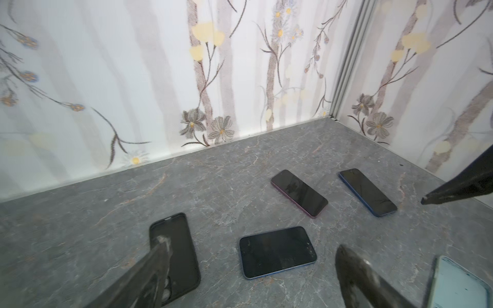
Question: Would the black phone case at 161,228 remain out ahead of the end effector after it moves 30 cm forward? Return JSON.
Answer: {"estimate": false}

Question: Which side of the fingers is the black phone case at 161,228 on, and how far over, in centimeters? Return JSON. Use signs: + is left.
Answer: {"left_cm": 18.9}

